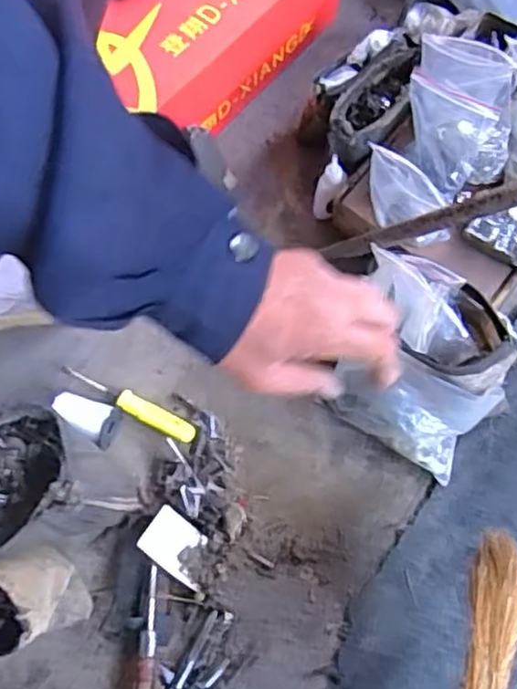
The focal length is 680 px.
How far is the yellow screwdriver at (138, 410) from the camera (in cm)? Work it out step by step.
Opposite edges: (64, 370), (195, 438)
Actual size across the line of sight ≈ 13.1 cm
Apparent size = √((195 − 64)² + (438 − 370)²) = 148 px
Depth = focal length × actual size ÷ apparent size = 680 × 13.1 ÷ 148 = 60.2 cm
